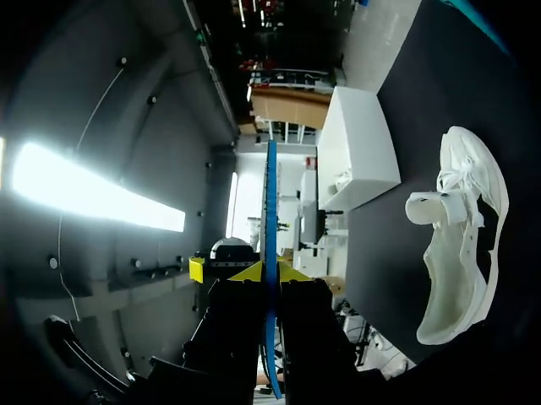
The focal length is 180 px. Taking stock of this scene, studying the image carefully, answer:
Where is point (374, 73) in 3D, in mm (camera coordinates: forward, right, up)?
(1517, 1249, 1531)

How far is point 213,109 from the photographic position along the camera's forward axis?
12.423 ft

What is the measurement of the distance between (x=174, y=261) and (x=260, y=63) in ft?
14.46

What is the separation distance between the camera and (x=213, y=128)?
14.424 feet

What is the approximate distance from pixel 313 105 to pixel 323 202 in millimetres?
2930

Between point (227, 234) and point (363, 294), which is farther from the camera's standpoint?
point (227, 234)

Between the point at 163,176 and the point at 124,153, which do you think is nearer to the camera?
the point at 124,153

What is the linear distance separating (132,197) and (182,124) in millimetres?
2436

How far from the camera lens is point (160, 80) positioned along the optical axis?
2081mm

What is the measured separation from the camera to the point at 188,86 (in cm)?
275.7

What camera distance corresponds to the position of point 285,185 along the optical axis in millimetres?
4962

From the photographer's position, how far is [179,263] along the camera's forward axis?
3458mm

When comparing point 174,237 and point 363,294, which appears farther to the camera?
point 174,237

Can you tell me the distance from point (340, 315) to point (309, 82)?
11.987ft

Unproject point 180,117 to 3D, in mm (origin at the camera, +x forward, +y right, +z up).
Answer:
(3049, -1866, 1664)

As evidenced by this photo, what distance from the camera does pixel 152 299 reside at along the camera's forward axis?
2.37 meters

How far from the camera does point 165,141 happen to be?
8.926ft
